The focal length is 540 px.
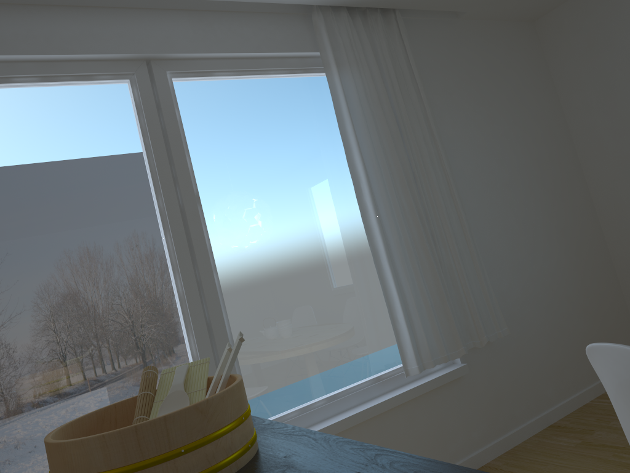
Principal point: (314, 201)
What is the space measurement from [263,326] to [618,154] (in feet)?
9.36

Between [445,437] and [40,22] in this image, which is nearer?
[40,22]

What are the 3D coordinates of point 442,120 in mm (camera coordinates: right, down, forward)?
(821, -525, 3502)

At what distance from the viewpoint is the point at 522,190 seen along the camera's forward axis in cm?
372

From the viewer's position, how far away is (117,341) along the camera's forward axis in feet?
7.67

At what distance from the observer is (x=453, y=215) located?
10.7 ft

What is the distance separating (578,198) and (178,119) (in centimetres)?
294

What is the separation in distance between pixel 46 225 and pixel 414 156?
6.52 ft

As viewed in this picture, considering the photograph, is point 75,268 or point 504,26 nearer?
point 75,268

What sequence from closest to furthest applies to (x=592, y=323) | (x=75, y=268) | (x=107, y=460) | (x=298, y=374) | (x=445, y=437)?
(x=107, y=460) → (x=75, y=268) → (x=298, y=374) → (x=445, y=437) → (x=592, y=323)

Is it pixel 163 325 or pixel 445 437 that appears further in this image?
pixel 445 437

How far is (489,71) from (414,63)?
772mm

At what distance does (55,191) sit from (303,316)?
1.31 meters

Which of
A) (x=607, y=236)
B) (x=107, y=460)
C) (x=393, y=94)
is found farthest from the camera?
(x=607, y=236)

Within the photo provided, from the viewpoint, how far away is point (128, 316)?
2383 millimetres

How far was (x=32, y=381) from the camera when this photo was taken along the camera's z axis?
215 centimetres

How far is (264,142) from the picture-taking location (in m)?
2.93

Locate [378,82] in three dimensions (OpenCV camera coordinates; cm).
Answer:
(37, -70, 321)

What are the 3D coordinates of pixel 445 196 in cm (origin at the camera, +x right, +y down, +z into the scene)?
(78, -3, 326)

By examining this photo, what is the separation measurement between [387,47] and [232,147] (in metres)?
1.20

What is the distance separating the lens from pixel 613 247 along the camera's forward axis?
4.00 meters

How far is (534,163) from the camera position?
12.6 ft

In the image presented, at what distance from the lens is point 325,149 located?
123 inches
